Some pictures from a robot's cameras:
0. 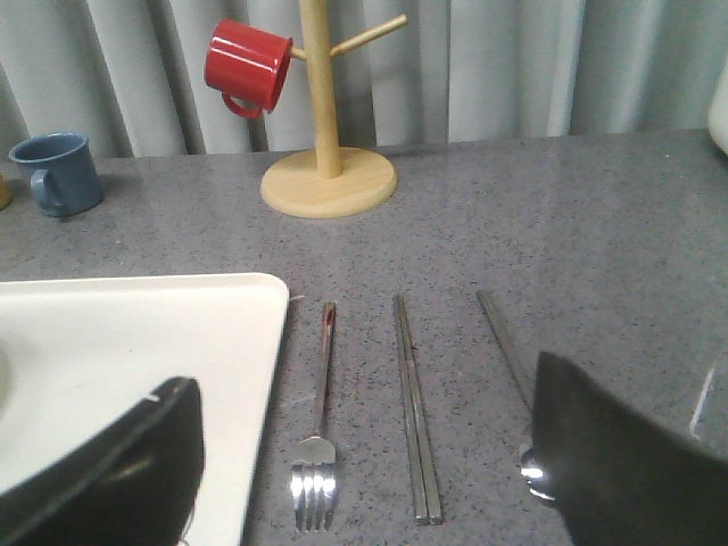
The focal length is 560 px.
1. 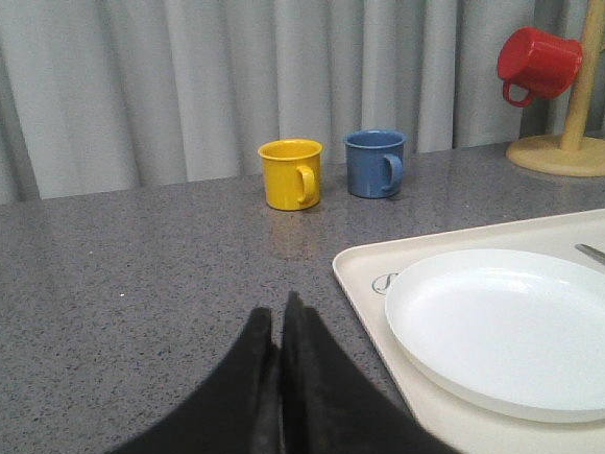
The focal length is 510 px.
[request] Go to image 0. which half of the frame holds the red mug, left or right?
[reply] left
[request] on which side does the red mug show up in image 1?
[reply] right
